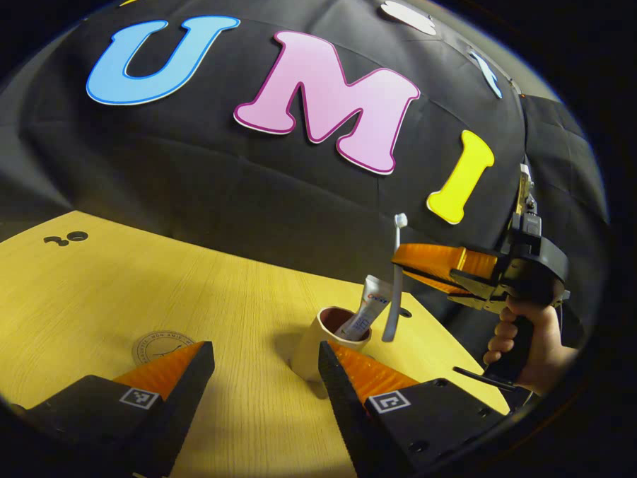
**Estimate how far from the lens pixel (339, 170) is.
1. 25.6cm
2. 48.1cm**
2

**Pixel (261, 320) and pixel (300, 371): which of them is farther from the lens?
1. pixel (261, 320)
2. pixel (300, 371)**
1

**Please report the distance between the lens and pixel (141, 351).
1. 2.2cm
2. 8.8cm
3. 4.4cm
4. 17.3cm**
4

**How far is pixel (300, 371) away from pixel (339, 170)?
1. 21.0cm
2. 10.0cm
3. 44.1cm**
3

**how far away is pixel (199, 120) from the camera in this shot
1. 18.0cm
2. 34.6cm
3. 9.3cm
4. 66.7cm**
2

